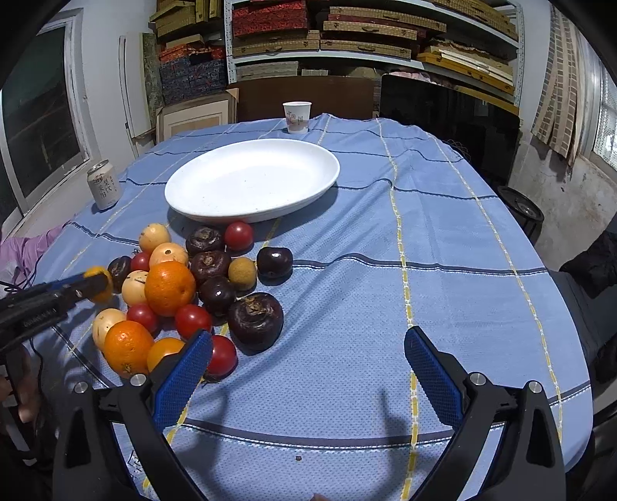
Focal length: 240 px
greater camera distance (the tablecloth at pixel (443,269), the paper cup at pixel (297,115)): The paper cup.
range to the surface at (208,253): 21.6 centimetres.
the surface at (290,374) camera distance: 15.2 centimetres.
